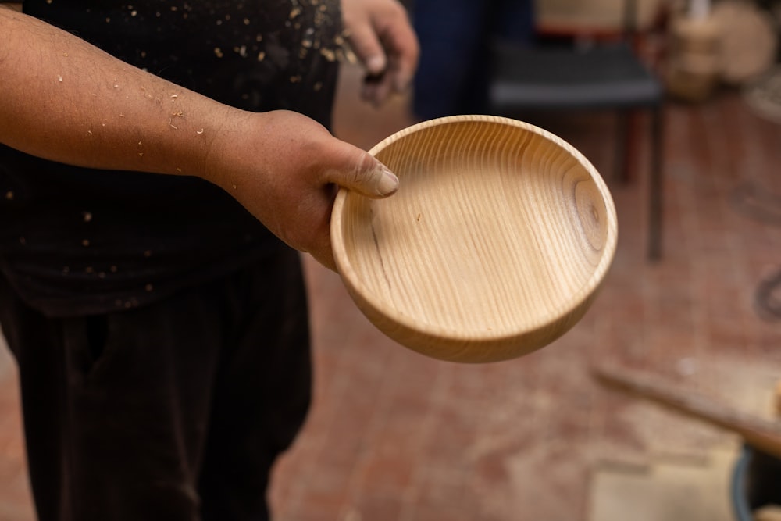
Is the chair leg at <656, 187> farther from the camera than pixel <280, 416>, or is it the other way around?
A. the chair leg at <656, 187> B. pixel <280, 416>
A. the chair leg at <656, 187>
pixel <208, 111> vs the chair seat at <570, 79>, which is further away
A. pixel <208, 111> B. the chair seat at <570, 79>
B. the chair seat at <570, 79>
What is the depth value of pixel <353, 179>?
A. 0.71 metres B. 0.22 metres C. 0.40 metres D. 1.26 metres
D. 1.26 metres
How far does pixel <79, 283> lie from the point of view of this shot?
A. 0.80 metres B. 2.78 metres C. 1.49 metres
C. 1.49 metres
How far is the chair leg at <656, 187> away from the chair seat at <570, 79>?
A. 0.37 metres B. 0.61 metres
A. 0.37 metres
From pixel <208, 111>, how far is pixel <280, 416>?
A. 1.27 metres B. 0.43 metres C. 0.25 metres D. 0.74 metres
D. 0.74 metres
